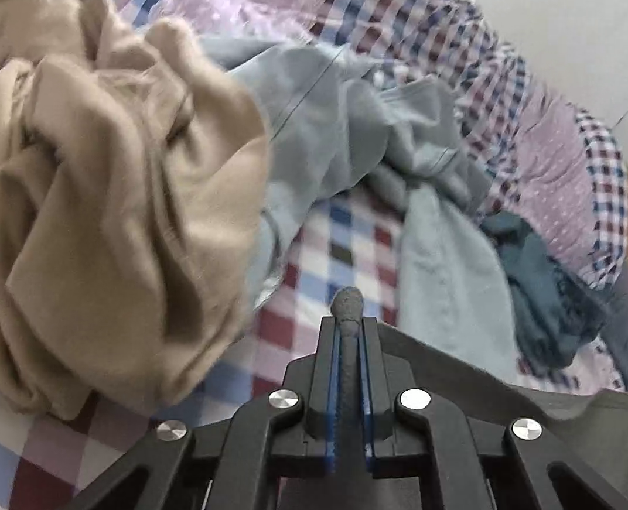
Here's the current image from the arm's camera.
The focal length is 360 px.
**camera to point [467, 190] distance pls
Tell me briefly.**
Somewhere near 0.483 metres.

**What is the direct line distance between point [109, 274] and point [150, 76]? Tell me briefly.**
Looks like 0.141 metres.

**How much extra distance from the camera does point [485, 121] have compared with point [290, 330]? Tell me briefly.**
That's about 0.405 metres.

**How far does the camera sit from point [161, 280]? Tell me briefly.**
0.098 metres, roughly.

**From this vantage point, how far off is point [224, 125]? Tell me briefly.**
Depth: 0.194 metres.

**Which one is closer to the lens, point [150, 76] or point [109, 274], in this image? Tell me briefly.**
Point [109, 274], by the look of it.

